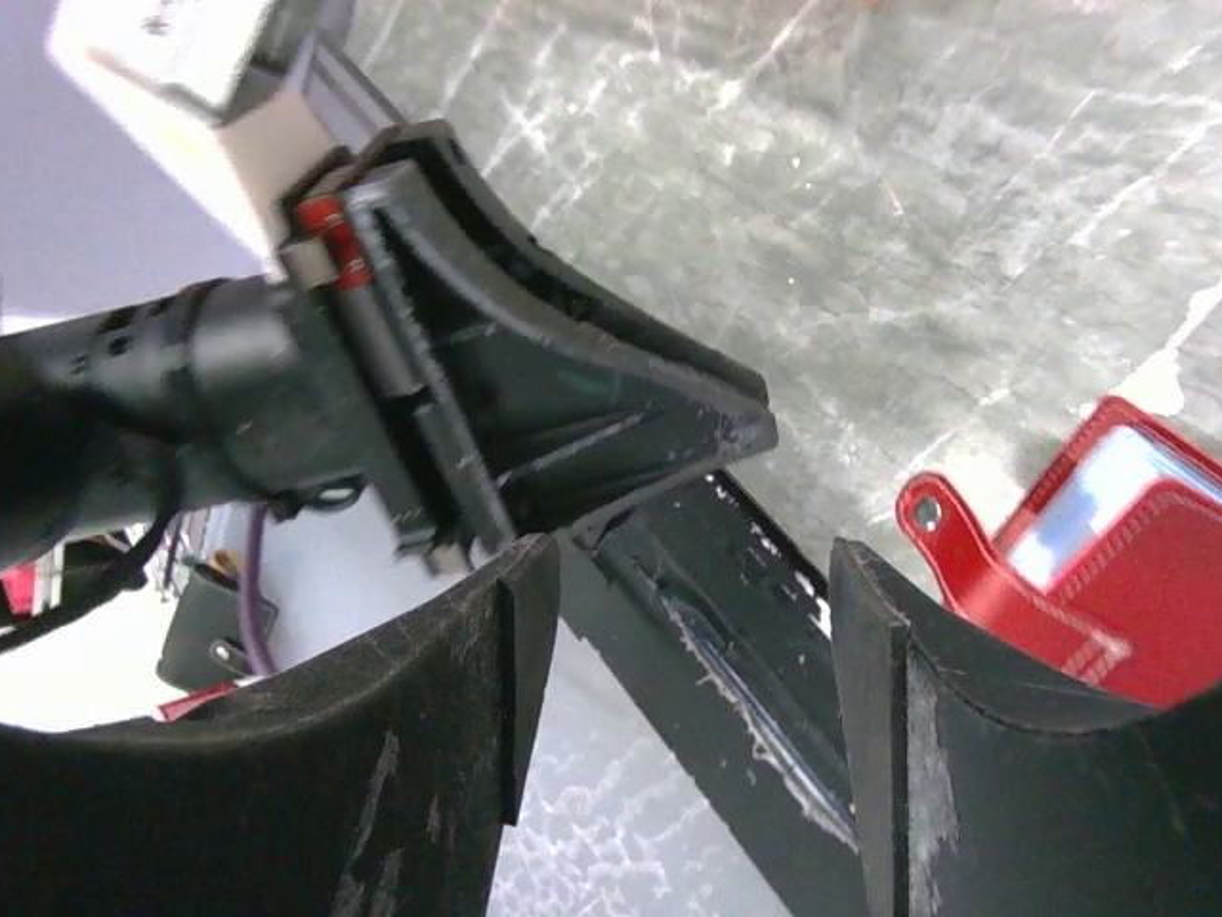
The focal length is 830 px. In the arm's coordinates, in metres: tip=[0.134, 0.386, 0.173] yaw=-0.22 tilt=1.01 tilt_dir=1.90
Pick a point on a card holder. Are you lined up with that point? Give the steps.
Card holder: pixel (1190, 597)
Going straight down, the gripper lands at: (959, 499)
Error right in the picture: about 0.058 m
Error up in the picture: about -0.021 m
Picture right, in the arm's axes = (cos(yaw), sin(yaw)) = (cos(-0.22), sin(-0.22)) = (0.976, -0.218)
Picture up, in the arm's axes = (-sin(yaw), cos(yaw)) = (0.218, 0.976)
Move = error right * picture right + error up * picture up = 0.058 * (0.976, -0.218) + (-0.021) * (0.218, 0.976) = (0.052, -0.033) m
New position = tip + move = (0.134, 0.386) + (0.052, -0.033) = (0.186, 0.353) m
Length of the move = sqrt(0.052^2 + (-0.033)^2) = 0.062 m
Lined up (within 0.02 m)? 0.062 >= 0.02, so no
